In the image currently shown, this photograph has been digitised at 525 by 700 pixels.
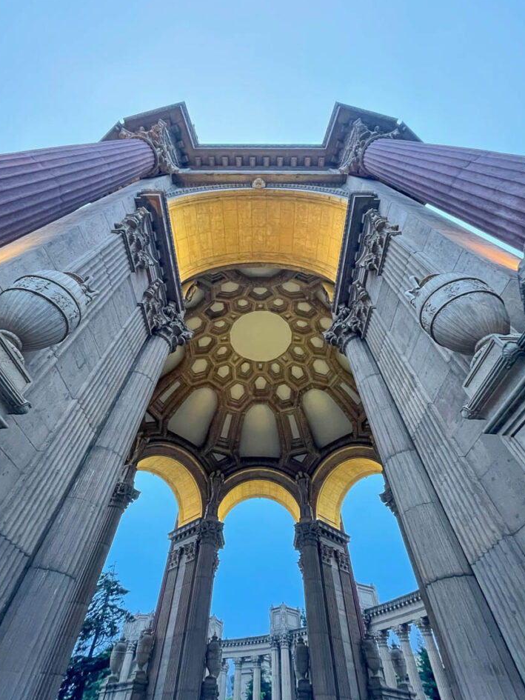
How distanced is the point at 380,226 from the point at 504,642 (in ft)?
23.3

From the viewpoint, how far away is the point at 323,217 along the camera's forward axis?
40.0 feet

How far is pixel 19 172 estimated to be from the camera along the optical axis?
6224mm

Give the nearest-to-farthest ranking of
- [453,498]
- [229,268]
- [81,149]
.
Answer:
1. [453,498]
2. [81,149]
3. [229,268]

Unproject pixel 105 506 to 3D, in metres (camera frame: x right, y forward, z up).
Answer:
(-2.35, 5.28, -2.34)

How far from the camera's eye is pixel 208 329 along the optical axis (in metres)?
20.4

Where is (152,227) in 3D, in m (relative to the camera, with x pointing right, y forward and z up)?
(-2.72, 8.73, 3.01)

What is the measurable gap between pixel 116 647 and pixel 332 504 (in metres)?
11.4

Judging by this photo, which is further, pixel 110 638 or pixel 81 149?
pixel 110 638

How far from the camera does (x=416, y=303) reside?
4924mm

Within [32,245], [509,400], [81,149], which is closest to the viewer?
[509,400]

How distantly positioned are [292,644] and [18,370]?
3519 centimetres

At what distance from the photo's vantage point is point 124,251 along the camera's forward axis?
7.37 metres

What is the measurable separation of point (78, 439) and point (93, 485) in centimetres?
72

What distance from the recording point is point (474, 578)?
4.30 metres

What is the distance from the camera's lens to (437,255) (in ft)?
20.3

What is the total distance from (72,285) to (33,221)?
251cm

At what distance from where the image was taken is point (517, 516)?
390cm

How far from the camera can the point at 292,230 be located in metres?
13.1

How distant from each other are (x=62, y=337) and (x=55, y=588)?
9.78 ft

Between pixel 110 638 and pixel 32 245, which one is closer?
pixel 32 245

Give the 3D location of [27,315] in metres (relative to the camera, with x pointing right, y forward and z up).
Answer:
(-2.59, 3.91, 0.38)
